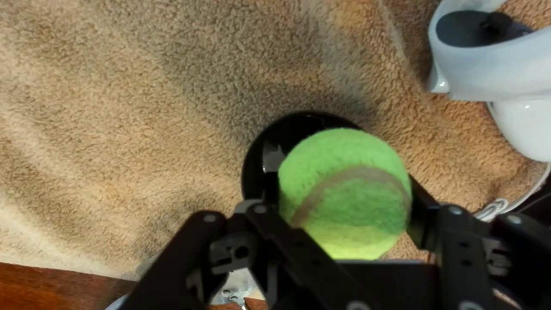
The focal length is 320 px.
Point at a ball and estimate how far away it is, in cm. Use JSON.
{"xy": [344, 194], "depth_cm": 13.0}
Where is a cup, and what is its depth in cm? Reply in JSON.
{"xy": [297, 126], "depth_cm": 17.5}
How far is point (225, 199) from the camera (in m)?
0.21
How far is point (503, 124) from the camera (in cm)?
19.1
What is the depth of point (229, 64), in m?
0.18
